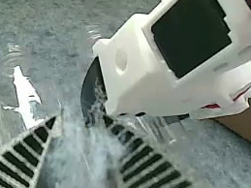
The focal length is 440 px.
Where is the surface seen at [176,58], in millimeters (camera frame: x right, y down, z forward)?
(20, -14, 176)

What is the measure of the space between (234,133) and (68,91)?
0.122 meters

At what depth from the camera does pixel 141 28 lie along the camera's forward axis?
0.612ft

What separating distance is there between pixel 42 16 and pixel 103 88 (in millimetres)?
148

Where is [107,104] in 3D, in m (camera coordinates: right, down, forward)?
(-0.009, 0.005, 0.208)

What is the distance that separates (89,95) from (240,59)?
0.085 m

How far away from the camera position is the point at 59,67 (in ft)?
1.001

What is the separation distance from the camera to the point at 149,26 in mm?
183

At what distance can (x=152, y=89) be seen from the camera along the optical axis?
0.617ft

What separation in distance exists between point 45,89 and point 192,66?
0.451 ft

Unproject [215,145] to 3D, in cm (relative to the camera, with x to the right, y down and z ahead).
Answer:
(6.0, 3.4, 30.5)

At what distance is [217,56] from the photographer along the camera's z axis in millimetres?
166

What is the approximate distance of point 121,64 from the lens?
0.647ft

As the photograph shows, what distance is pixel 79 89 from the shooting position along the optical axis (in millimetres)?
296

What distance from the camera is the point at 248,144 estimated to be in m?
0.317

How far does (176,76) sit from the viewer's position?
179 mm
